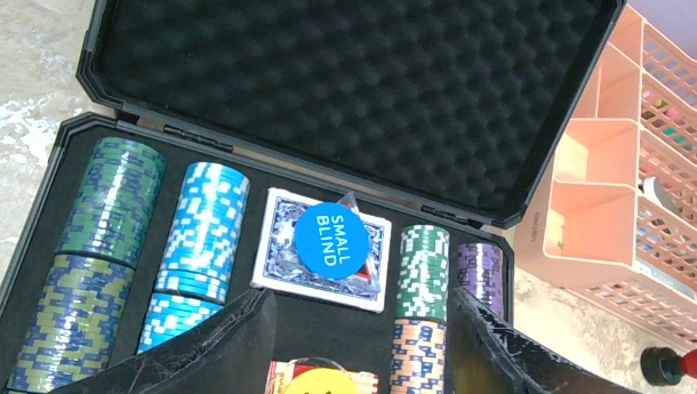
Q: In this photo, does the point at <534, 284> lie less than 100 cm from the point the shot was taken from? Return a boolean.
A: true
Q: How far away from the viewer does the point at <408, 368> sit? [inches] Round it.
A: around 12 in
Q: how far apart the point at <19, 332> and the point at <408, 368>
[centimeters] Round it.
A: around 22 cm
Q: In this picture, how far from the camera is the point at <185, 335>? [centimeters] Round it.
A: around 10 cm
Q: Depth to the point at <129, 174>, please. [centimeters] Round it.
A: around 28 cm
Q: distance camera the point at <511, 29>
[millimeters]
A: around 367 mm
